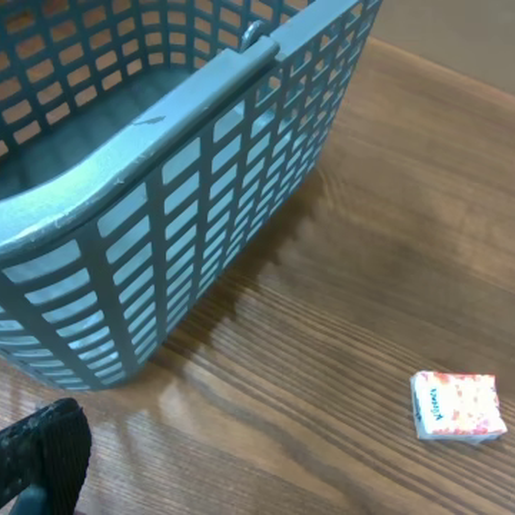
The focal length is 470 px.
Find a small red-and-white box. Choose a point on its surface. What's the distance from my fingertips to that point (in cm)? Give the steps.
Where the fingertips would meet: pixel (323, 422), depth: about 9.5 cm
Small red-and-white box: pixel (457, 401), depth: about 39.2 cm
Forward = object depth - fingertip depth = 39.2 - 9.5 = 29.7 cm
Right of the fingertips: about 11.0 cm
Down from the fingertips: about 8.7 cm
Distance = sqrt(forward^2 + right^2 + down^2) = sqrt(29.7^2 + 11.0^2 + 8.7^2) = 32.8 cm
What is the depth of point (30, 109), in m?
0.48
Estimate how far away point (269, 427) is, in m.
0.38
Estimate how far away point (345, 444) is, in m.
0.38
